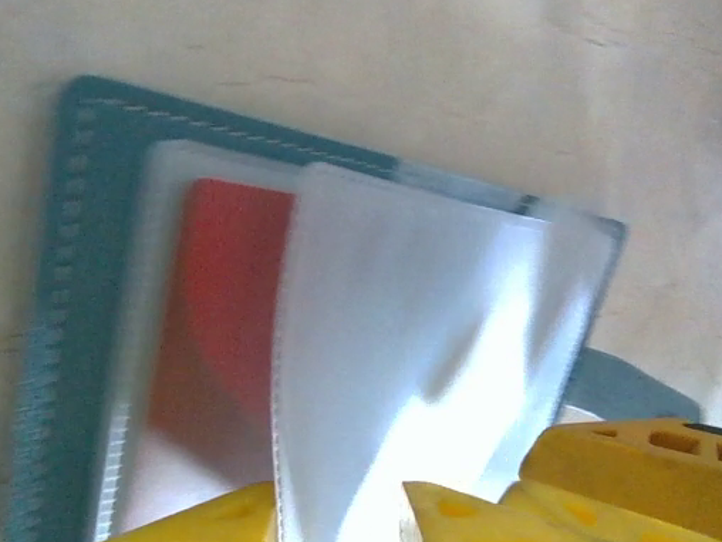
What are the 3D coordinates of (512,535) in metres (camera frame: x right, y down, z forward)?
(0.019, 0.034, 0.070)

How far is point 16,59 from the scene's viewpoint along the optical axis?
0.220ft

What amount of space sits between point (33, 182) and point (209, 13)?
0.03 meters

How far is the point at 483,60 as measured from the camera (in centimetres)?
12.0

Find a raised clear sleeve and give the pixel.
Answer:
(418, 327)

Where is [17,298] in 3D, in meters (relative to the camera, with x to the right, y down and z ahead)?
(-0.047, 0.004, 0.074)

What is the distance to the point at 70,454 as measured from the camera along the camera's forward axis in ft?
0.27

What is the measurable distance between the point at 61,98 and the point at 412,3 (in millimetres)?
63

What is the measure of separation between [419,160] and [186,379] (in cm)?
6.3

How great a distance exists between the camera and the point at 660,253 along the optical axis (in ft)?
0.69

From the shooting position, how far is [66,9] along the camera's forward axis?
0.07 m

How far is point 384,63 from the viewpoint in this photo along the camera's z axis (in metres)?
0.10

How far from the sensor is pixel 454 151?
4.81 inches

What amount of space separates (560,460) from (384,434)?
0.04 m

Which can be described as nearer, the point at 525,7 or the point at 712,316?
the point at 525,7

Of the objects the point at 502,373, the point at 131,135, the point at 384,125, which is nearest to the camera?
the point at 131,135

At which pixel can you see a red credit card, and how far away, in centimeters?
[226,292], 9.4 centimeters

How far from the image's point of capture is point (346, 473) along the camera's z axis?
0.12 metres

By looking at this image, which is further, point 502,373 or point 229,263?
point 502,373
